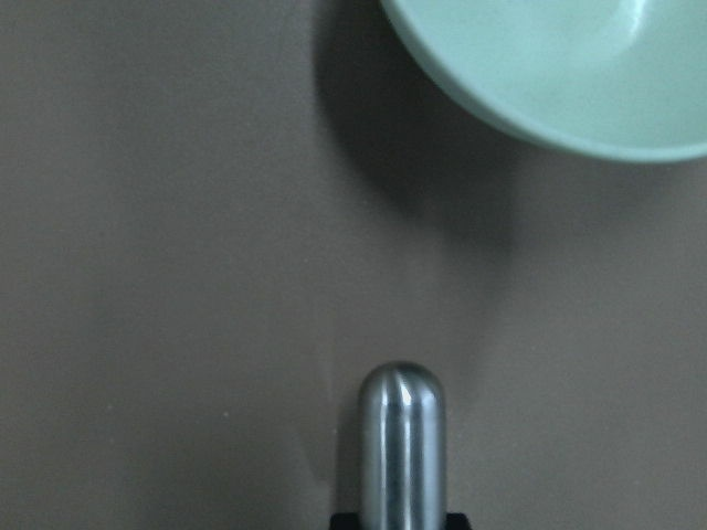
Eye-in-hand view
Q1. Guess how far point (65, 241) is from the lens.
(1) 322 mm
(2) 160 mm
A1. 2

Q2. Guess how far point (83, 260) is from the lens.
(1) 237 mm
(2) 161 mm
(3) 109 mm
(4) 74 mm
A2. 2

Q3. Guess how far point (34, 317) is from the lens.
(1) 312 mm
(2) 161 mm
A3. 2

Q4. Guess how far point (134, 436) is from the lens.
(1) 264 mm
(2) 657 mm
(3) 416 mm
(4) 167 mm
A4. 4

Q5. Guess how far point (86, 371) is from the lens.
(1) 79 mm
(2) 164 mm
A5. 2

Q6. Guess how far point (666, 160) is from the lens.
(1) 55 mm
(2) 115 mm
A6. 2

